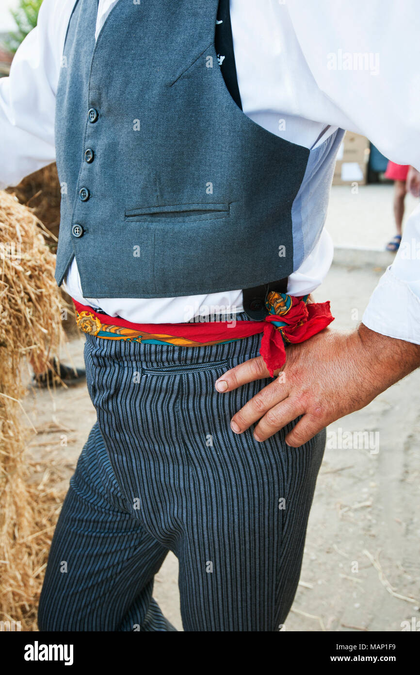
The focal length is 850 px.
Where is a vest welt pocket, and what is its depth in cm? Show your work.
Location: (178, 212)
Endpoints: (124, 215), (229, 210)
Apparent size = sqrt((229 - 124)^2 + (215 - 210)^2) = 105 px
Actual size: about 12.8 cm
Depth = focal length * actual size / apparent size = 850 * 12.8 / 105 = 103.6 cm
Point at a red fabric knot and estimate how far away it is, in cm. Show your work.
Location: (293, 329)
Endpoints: (262, 356), (328, 300)
Apparent size = sqrt((328 - 262)^2 + (356 - 300)^2) = 87 px
Actual size: about 11.4 cm
Depth = focal length * actual size / apparent size = 850 * 11.4 / 87 = 111.4 cm
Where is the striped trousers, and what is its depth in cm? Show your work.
Location: (179, 498)
Endpoints: (165, 630), (189, 347)
Apparent size = sqrt((189 - 165)^2 + (630 - 347)^2) = 284 px
Actual size: about 39.3 cm
Depth = focal length * actual size / apparent size = 850 * 39.3 / 284 = 117.6 cm
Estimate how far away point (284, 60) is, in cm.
95.9
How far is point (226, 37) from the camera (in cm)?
98.1
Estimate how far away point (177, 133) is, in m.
1.002
